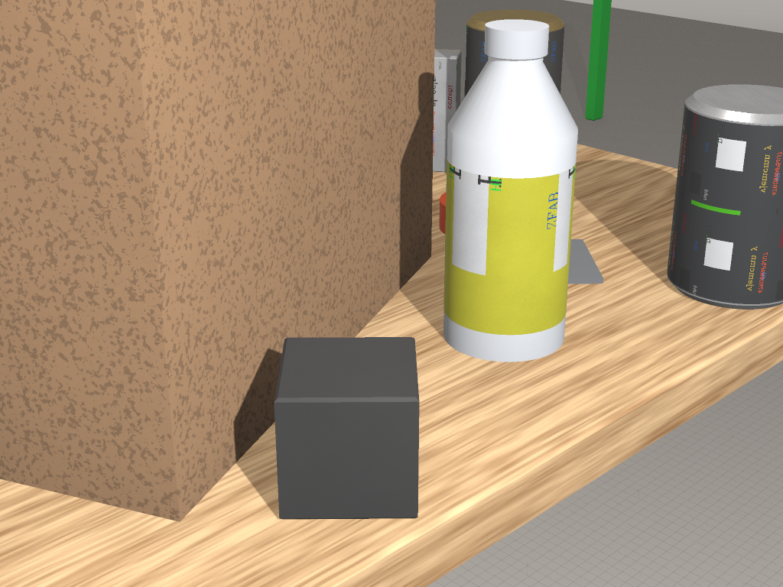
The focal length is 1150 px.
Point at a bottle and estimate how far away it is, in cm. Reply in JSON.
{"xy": [509, 203], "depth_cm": 54.3}
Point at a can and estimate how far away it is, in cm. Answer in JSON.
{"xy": [729, 198], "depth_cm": 61.0}
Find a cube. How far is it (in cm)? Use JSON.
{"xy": [347, 428], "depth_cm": 43.5}
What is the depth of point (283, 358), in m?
0.46
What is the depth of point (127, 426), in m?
0.44
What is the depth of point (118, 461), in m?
0.45
